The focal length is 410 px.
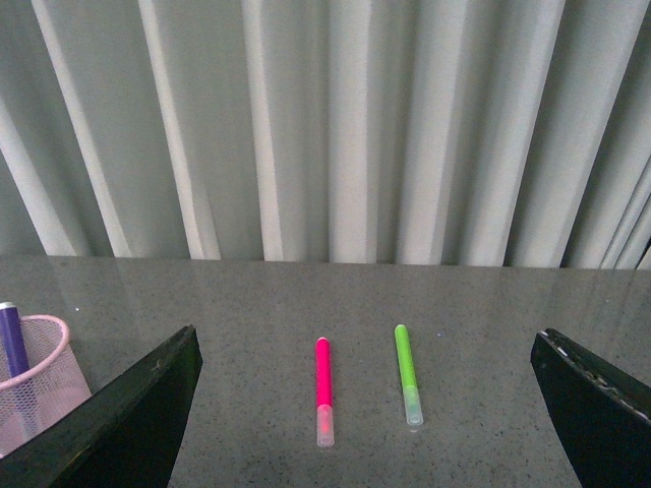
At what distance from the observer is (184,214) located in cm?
62.6

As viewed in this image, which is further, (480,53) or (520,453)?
(480,53)

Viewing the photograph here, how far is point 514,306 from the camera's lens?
0.55m

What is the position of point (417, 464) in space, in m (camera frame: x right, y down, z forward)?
(0.080, 0.188, 0.352)

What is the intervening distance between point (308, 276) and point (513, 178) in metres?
0.33

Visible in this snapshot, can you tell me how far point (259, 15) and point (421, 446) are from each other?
1.612 feet

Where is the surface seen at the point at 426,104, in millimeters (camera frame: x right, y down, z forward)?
(134, -193, 538)

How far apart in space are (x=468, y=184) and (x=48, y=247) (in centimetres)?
70.7

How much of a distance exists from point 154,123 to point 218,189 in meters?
0.14

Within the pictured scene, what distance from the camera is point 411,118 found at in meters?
0.56

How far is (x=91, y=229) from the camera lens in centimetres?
71.0

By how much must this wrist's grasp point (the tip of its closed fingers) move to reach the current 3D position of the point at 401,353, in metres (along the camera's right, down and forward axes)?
(0.077, 0.095, 0.356)

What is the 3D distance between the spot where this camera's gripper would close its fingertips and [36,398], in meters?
0.33

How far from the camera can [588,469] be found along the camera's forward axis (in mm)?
81

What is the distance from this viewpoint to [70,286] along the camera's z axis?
0.60 meters

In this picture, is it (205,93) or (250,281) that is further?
(250,281)

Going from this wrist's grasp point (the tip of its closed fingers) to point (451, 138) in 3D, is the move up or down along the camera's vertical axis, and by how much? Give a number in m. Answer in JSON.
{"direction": "up", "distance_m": 0.172}

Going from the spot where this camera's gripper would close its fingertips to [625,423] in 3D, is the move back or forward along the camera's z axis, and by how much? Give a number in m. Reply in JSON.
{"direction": "back", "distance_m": 0.030}

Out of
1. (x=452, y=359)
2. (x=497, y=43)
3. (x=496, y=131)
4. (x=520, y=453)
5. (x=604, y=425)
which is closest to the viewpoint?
(x=604, y=425)

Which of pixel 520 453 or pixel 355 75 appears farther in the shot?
pixel 355 75

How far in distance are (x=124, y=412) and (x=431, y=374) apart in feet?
1.36

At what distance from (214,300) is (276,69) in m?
0.32

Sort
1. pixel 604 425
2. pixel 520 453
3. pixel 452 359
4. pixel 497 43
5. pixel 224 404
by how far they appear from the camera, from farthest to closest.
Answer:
1. pixel 497 43
2. pixel 452 359
3. pixel 224 404
4. pixel 520 453
5. pixel 604 425

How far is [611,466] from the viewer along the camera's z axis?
75 millimetres

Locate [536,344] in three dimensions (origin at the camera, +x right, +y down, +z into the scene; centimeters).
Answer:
(5.2, 2.3, 9.9)

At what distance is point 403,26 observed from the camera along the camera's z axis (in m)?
0.51

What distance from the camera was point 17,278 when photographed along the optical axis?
623mm
